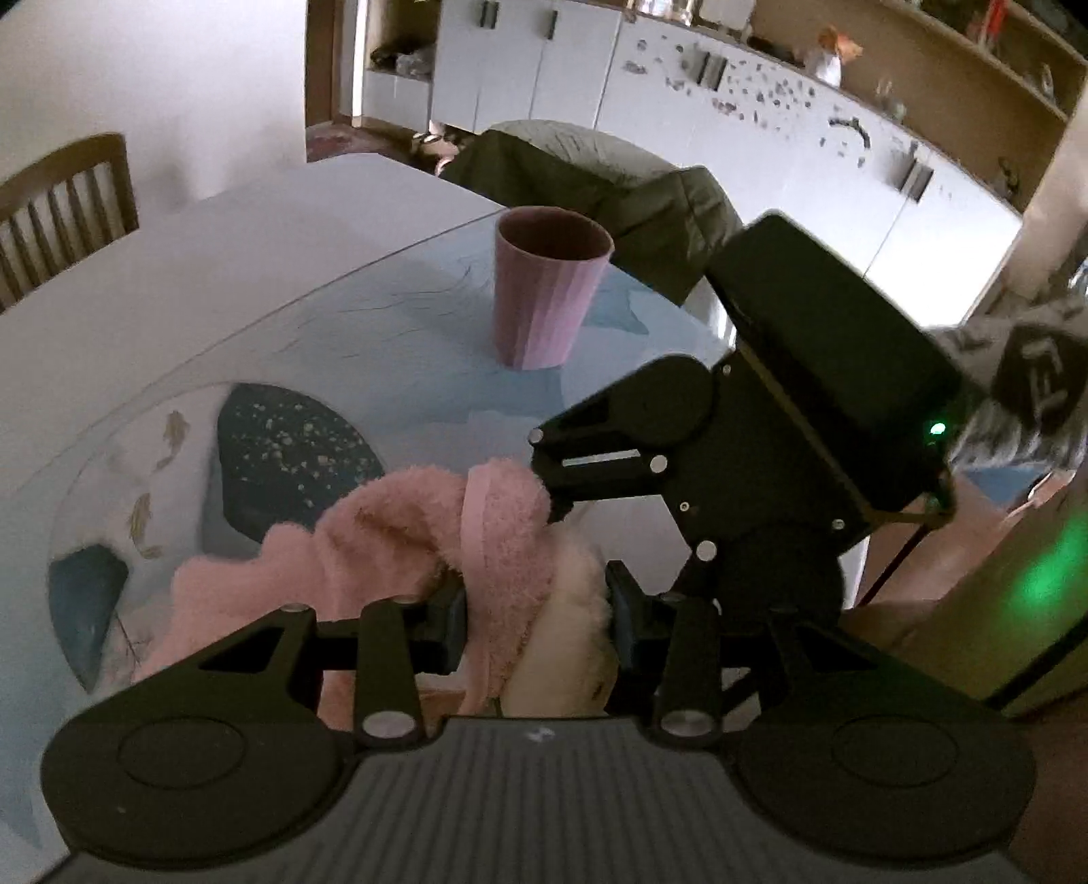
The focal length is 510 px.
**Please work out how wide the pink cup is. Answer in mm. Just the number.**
69

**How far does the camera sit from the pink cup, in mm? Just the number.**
308

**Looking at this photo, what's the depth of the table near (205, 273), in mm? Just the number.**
393

